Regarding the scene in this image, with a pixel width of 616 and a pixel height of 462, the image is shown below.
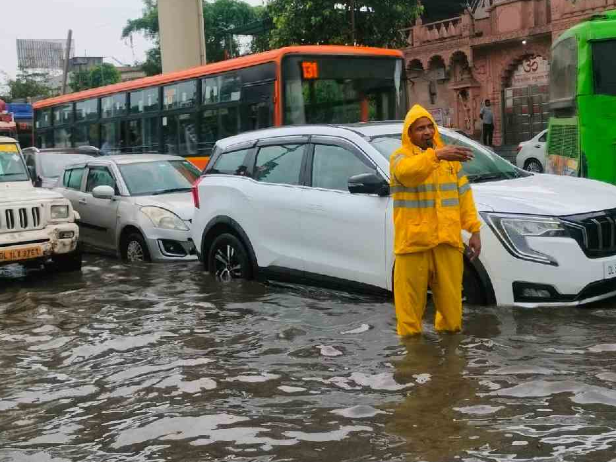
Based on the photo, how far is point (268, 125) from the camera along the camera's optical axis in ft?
44.3

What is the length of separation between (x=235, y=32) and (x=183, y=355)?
112 ft

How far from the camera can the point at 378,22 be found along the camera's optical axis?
19991 mm

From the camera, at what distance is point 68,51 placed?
47.8m

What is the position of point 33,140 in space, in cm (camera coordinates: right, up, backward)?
(-755, 248, -2210)

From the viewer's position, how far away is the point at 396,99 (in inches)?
565

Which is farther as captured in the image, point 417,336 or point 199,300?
point 199,300

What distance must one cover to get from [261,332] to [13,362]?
6.13 feet

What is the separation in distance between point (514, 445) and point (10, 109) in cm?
2601

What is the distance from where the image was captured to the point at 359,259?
22.2ft

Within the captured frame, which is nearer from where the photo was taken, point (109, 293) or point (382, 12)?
point (109, 293)

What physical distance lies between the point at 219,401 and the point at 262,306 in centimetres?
262

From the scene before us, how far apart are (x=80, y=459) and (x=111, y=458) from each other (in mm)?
150

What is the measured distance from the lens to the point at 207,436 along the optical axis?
13.5 feet

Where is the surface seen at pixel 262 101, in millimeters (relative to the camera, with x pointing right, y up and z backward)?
(-764, 2193, -13700)

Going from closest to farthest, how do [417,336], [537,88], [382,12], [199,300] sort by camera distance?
[417,336] < [199,300] < [382,12] < [537,88]

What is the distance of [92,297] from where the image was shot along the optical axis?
334 inches

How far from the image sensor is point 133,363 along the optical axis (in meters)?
5.70

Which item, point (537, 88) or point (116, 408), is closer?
point (116, 408)

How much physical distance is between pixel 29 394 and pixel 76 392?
0.30 meters

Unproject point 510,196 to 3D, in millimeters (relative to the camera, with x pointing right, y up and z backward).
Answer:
(1528, 263, -6224)

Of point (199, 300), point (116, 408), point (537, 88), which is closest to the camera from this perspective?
point (116, 408)

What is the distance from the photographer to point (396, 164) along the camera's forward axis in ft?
17.4
